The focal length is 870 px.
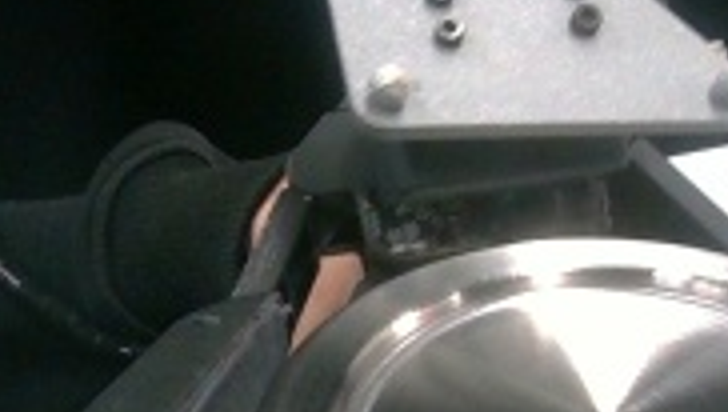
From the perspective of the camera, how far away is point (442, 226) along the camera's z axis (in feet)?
0.554

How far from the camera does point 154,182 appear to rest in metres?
0.295

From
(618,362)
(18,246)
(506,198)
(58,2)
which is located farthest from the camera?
(58,2)

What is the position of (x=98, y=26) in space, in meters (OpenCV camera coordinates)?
(-0.237, -0.162, 0.877)

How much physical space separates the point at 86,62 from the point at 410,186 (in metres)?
0.797

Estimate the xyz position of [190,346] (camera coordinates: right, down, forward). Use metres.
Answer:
(-0.016, 0.013, 0.086)

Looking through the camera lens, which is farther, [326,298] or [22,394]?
[22,394]

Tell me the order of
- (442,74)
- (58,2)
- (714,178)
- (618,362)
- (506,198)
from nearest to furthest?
(618,362) → (442,74) → (506,198) → (714,178) → (58,2)

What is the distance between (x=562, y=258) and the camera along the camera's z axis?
98 millimetres

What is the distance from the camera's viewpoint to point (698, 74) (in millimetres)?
128

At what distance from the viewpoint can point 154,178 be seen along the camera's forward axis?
29.6cm

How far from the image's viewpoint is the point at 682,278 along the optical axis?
9.2 centimetres

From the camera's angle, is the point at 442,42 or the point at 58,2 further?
the point at 58,2

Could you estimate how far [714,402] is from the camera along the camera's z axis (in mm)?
79

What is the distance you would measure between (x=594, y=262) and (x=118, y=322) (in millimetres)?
229

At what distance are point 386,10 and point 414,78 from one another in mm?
11

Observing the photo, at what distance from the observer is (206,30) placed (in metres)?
0.887

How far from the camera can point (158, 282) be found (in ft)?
0.933

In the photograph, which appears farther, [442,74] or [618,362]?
[442,74]

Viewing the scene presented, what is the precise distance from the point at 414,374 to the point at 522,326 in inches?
0.50

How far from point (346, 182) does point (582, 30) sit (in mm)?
64

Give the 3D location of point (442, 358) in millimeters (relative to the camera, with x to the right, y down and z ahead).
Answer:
(8, 15, 88)
